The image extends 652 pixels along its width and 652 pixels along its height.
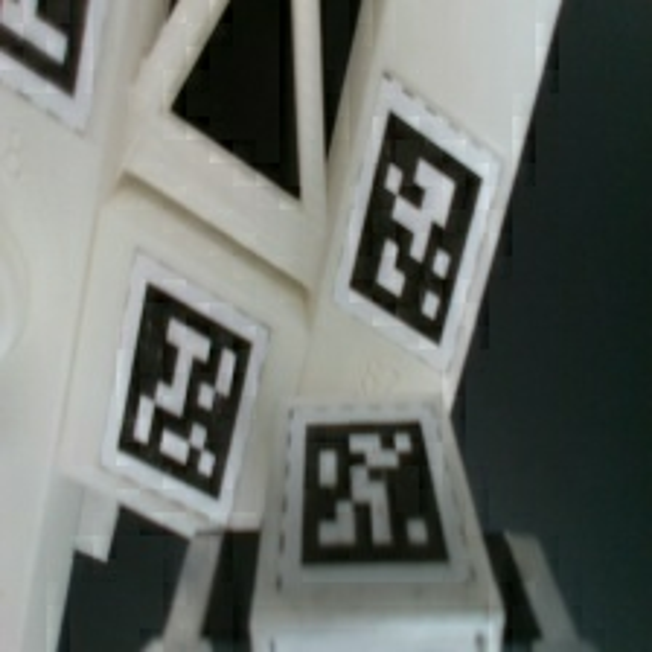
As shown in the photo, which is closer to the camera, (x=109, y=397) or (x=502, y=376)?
(x=109, y=397)

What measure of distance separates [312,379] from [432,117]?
3.5cm

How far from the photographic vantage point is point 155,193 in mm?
86

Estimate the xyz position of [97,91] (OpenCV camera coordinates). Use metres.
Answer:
(-0.038, -0.021, 0.075)

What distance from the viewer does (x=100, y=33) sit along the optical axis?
7.4 centimetres

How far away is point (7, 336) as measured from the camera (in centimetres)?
7.7

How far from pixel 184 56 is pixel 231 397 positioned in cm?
3.6

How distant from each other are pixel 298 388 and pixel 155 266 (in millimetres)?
29

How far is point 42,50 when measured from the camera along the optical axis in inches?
2.87

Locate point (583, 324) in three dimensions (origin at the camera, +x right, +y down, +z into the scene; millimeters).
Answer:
(80, 1, 147)

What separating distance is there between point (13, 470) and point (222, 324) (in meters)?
0.041

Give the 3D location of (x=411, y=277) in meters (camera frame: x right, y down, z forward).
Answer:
(0.016, -0.005, 0.088)

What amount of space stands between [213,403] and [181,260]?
0.016 metres

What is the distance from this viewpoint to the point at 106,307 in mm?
81

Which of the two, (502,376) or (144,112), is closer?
(144,112)

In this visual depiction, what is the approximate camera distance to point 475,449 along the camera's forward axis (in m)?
0.153

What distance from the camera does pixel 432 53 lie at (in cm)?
8.2

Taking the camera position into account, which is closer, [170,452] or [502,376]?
[170,452]

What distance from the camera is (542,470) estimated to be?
15.4cm

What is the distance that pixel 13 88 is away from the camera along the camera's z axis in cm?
7.3

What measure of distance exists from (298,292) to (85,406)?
0.134ft
